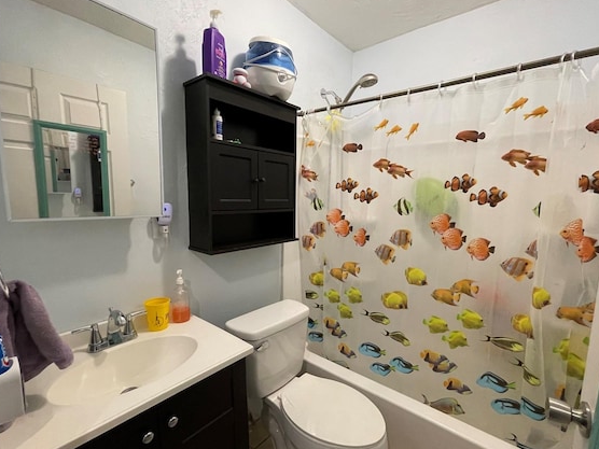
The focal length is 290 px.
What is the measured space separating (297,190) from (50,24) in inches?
47.4

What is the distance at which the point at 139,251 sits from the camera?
1.16 meters

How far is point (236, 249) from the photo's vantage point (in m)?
1.32

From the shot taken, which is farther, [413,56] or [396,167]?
[413,56]

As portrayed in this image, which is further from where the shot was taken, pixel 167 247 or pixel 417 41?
pixel 417 41

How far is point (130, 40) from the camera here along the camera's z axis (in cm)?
108

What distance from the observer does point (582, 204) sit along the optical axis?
3.17 ft

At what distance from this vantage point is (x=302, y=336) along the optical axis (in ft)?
4.73

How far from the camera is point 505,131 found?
3.64ft

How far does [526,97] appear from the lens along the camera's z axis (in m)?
1.07

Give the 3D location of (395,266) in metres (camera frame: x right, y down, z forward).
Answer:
(0.49, 0.21, 1.40)

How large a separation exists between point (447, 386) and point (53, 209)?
1.72 m

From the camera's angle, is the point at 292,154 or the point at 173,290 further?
the point at 292,154

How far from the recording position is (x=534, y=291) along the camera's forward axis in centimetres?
105

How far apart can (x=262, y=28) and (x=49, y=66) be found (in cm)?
99

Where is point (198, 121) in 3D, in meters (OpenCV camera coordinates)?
(-0.40, -0.42, 1.19)

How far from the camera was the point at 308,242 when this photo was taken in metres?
1.78

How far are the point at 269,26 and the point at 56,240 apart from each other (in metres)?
1.41

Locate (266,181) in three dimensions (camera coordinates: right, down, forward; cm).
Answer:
(-16, -21, 144)

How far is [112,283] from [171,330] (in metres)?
0.28

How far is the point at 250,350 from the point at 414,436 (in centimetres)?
94
